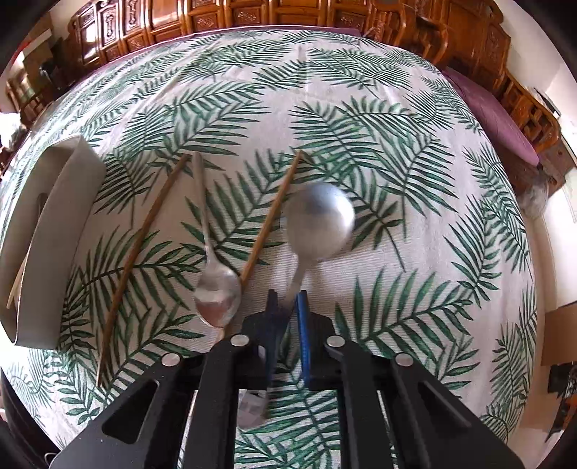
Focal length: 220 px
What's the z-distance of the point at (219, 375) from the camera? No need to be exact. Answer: Depth: 6 centimetres.
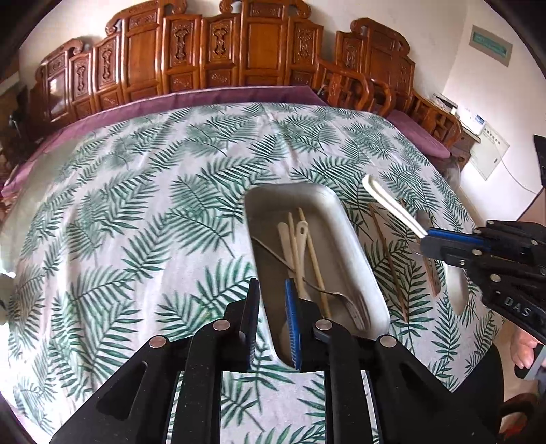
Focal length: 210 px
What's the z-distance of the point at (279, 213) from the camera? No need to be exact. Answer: Depth: 30 centimetres.
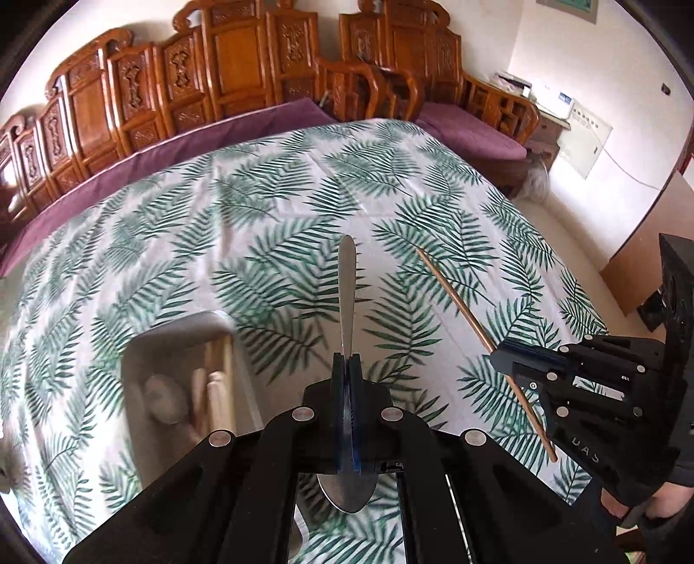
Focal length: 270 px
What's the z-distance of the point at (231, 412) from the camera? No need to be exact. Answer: Depth: 21 centimetres.
